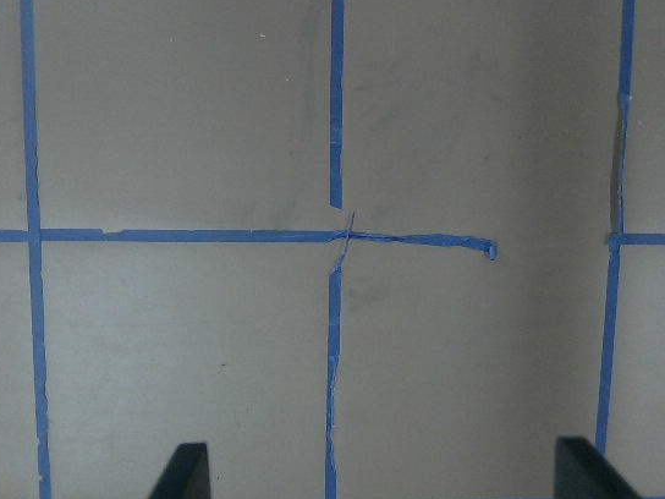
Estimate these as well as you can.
distance from camera to the surface at (60, 127)	446 mm
distance from camera to the surface at (510, 357)	480 mm
viewer distance to the surface at (102, 350)	466 mm
